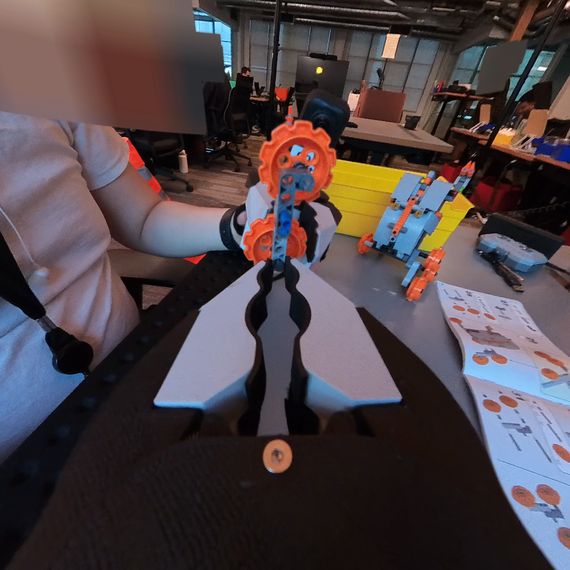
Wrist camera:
which is nearer, point [135, 278] or the large orange toothed wheel located at [297, 161]
Answer: large orange toothed wheel located at [297, 161]
Depth estimate for the smaller orange wheel located at [261, 241], please. Give it in inches. Digits only.
Answer: 5.9
If I drew a straight line from the grey controller located at [510, 251] to the open instruction sheet located at [516, 371], how long would it be (inches)? Digits only.
Answer: 12.0
